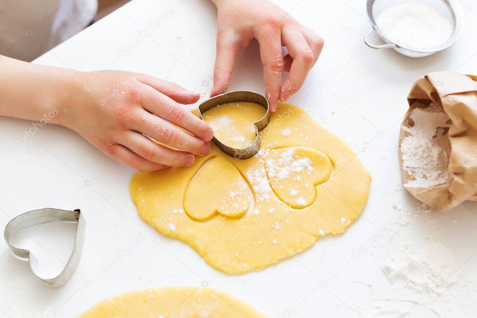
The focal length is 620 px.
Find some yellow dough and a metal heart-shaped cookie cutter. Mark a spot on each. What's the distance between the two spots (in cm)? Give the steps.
Yellow dough: pixel (276, 189), depth ≈ 64.7 cm
Metal heart-shaped cookie cutter: pixel (42, 219), depth ≈ 64.5 cm
Offset in the image plane ≈ 24.5 cm
Depth offset = 64.7 − 64.5 = 0.2 cm
Distance = √(offset in the image plane² + depth offset²) = √(24.5² + 0.2²) = 24.5 cm
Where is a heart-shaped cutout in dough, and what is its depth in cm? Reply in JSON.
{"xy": [217, 192], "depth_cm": 64.5}
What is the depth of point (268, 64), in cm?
68.1
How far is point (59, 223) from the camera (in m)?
0.650
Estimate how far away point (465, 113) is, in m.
0.589
